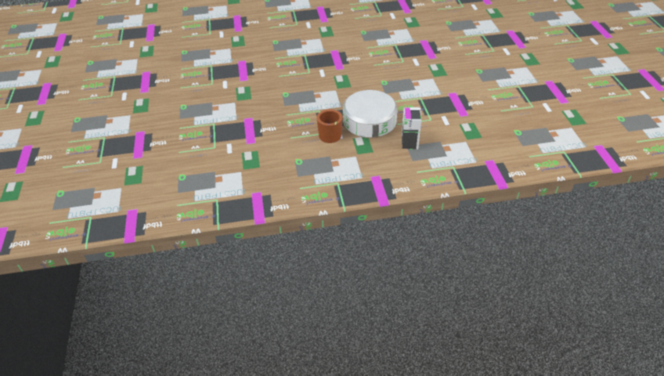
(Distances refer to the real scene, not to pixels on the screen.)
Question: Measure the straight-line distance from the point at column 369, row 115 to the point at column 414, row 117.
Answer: 3.0 inches

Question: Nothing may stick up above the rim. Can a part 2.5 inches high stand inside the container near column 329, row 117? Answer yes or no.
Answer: no

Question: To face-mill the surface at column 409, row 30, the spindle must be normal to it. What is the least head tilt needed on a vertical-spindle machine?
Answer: 0°

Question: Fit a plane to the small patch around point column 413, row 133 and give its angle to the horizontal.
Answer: 90°

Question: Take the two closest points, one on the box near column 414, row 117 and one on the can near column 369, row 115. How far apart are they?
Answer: 0.7 inches

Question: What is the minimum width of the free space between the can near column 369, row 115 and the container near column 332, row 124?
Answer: 0.3 inches

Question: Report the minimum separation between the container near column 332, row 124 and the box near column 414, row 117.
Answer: 3.6 inches

